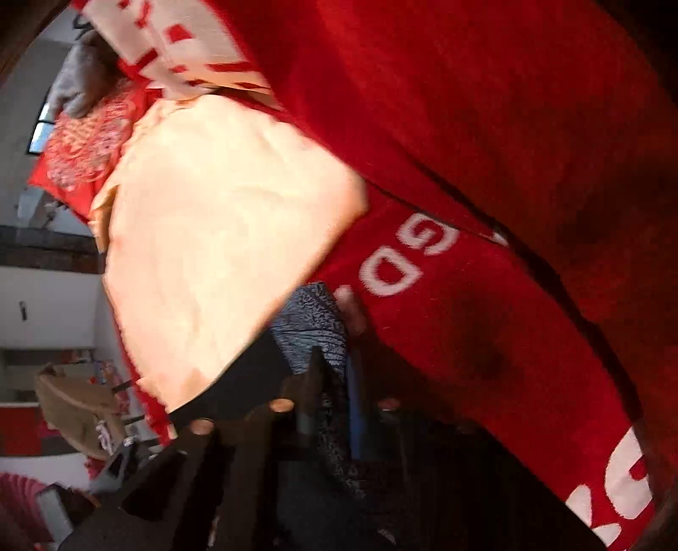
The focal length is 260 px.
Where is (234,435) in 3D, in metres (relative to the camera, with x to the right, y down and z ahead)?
(-0.031, 0.044, 0.066)

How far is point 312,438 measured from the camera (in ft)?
0.236

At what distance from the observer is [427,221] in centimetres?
14.3

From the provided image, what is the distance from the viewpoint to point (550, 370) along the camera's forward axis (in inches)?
3.77

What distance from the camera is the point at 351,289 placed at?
0.160 m

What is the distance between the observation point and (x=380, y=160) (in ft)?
0.421

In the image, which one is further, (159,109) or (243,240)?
(159,109)

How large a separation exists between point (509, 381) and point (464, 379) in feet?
0.083

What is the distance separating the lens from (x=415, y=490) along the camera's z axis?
0.161 feet

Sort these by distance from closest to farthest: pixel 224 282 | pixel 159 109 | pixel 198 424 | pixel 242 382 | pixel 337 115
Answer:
pixel 198 424
pixel 337 115
pixel 242 382
pixel 224 282
pixel 159 109

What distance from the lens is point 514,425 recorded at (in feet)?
0.332

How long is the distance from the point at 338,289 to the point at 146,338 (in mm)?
264

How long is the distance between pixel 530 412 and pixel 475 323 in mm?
61

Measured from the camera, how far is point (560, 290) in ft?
0.320

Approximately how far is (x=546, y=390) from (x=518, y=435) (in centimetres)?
2.9

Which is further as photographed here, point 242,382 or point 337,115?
point 242,382

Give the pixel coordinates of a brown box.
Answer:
(72,402)

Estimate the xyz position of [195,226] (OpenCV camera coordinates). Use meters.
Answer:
(-0.136, -0.061, 0.221)
